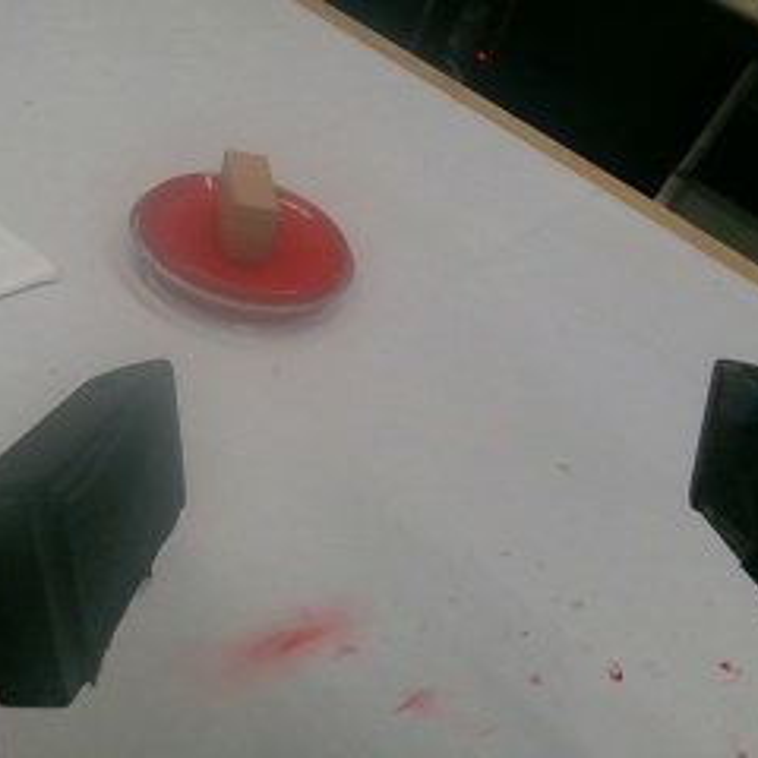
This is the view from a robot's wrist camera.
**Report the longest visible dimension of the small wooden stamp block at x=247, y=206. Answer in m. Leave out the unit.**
0.039

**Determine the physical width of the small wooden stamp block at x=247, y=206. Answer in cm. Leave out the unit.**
1.8

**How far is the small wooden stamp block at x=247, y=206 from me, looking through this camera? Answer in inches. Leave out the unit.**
8.5

